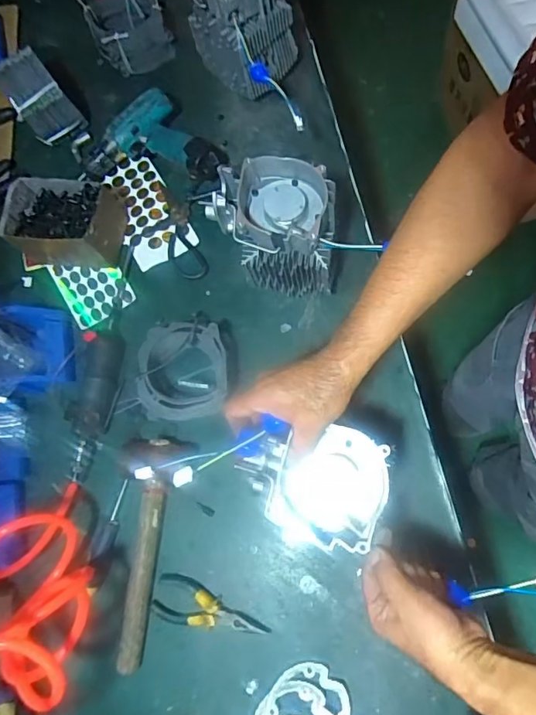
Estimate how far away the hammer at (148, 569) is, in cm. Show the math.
Edge pixels: (170, 438), (118, 673)
Physical span across the line of sight ≈ 32.1 cm
Span in pixels = √((170 − 118)² + (673 − 438)²) = 241 px
Focal length ≈ 470 px
Depth = focal length × physical span ÷ span in pixels = 470 × 32.1 ÷ 241 = 62.6 cm
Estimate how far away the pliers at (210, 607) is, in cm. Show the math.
Edge pixels: (155, 596), (265, 634)
Physical span across the line of sight ≈ 15.1 cm
Span in pixels = √((265 − 155)² + (634 − 596)²) = 116 px
Depth = focal length × physical span ÷ span in pixels = 470 × 15.1 ÷ 116 = 61.2 cm
